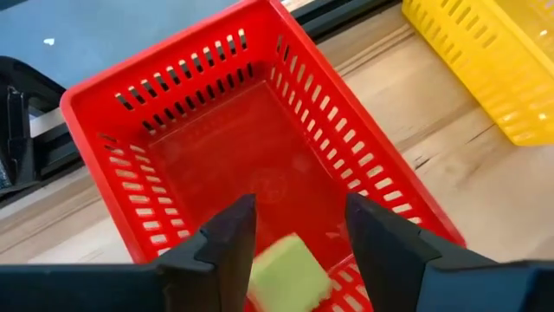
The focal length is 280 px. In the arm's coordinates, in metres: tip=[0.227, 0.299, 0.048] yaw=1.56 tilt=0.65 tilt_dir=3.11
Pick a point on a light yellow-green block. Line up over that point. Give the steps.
Light yellow-green block: at (290, 273)
Spot straight below the gripper: (295, 220)
Error right in the image ~ -0.005 m
Error up in the image ~ -0.025 m
Image right, in the arm's axes = (cos(yaw), sin(yaw)) = (cos(1.56), sin(1.56)) = (0.011, 1.000)
Image up, in the arm's axes = (-sin(yaw), cos(yaw)) = (-1.000, 0.011)
Move = error right * image right + error up * image up = -0.005 * (0.011, 1.000) + (-0.025) * (-1.000, 0.011) = (0.025, -0.005) m
New position = tip + move = (0.227, 0.299) + (0.025, -0.005) = (0.252, 0.294) m
Distance to move = sqrt(0.025**2 + (-0.005)**2) = 0.025 m
Lined up before moving (within 0.02 m)? 0.025 >= 0.02, so no
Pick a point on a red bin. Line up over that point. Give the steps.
Red bin: at (173, 60)
Spot straight below the gripper: (295, 220)
Error right in the image ~ -0.062 m
Error up in the image ~ 0.074 m
Image right, in the arm's axes = (cos(yaw), sin(yaw)) = (cos(1.56), sin(1.56)) = (0.011, 1.000)
Image up, in the arm's axes = (-sin(yaw), cos(yaw)) = (-1.000, 0.011)
Move = error right * image right + error up * image up = -0.062 * (0.011, 1.000) + 0.074 * (-1.000, 0.011) = (-0.075, -0.061) m
New position = tip + move = (0.227, 0.299) + (-0.075, -0.061) = (0.152, 0.238) m
Distance to move = sqrt((-0.075)**2 + (-0.061)**2) = 0.097 m
Lined up before moving (within 0.02 m)? 0.097 >= 0.02, so no
